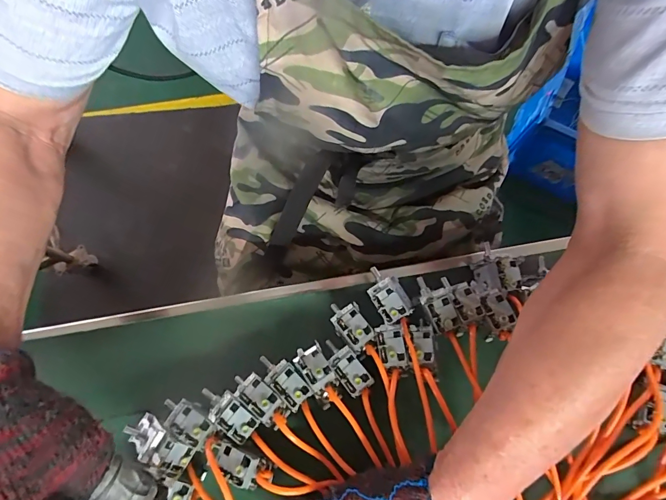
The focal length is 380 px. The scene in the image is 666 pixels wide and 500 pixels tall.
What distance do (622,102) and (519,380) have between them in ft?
0.574

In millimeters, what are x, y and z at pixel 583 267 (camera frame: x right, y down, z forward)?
(168, 12, 255)

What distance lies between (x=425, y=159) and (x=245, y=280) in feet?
0.878

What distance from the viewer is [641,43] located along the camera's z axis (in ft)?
0.634

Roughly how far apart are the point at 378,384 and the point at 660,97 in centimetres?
27.1

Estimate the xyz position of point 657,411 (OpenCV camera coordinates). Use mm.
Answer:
(261, 130, 305)

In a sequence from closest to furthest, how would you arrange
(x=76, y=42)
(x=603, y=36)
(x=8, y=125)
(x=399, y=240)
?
(x=603, y=36) < (x=76, y=42) < (x=8, y=125) < (x=399, y=240)

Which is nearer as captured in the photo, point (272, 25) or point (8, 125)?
point (272, 25)

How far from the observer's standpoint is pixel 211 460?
0.300m

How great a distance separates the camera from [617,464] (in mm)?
294

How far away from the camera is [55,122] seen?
0.307m

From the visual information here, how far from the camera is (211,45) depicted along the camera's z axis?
264 millimetres

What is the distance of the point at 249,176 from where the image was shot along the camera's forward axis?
476 mm

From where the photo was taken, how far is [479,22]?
0.228 meters

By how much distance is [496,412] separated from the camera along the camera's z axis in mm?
250

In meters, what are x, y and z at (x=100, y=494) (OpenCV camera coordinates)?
(-0.139, 0.146, 0.226)

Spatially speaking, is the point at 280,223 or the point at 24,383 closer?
the point at 24,383

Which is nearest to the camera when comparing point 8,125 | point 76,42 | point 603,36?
point 603,36

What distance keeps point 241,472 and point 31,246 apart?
0.230 m

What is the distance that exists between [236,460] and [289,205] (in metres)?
0.254

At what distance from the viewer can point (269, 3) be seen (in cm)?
22.5

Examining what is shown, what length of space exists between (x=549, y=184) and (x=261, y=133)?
990mm

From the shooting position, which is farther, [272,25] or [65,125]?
[65,125]
